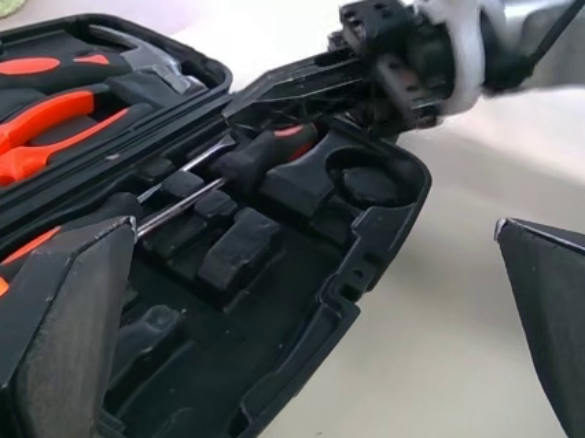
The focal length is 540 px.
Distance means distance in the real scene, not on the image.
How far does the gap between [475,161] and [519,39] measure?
0.424 feet

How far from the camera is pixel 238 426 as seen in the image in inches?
7.13

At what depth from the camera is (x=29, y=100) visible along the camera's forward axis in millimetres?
297

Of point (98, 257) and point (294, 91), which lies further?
point (294, 91)

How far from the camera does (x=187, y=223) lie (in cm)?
25.3

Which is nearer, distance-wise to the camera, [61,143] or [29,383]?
[29,383]

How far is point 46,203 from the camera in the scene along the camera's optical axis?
0.770 feet

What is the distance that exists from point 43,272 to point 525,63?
0.252 m

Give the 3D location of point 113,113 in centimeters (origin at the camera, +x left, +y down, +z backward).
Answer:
(10.9, -6.4, -32.4)

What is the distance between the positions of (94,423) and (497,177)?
0.335 m

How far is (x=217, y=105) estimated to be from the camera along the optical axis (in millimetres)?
329

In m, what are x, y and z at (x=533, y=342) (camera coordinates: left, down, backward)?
(-0.041, 0.021, -0.093)

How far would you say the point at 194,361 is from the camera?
21.1 cm

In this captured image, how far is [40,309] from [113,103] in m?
0.288

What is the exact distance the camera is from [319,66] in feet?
0.904

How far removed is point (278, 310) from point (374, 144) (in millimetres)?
119

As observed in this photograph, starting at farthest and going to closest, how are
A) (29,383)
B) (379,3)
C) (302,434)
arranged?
(379,3) > (302,434) > (29,383)

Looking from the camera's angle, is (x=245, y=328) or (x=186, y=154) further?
(x=186, y=154)

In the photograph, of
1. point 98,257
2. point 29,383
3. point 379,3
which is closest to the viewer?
point 29,383

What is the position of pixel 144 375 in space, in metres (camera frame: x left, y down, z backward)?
(0.054, 0.057, -0.195)

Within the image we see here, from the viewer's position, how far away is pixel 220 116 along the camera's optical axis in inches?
12.80

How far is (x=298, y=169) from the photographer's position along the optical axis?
29.4cm

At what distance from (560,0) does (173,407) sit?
24.4 centimetres
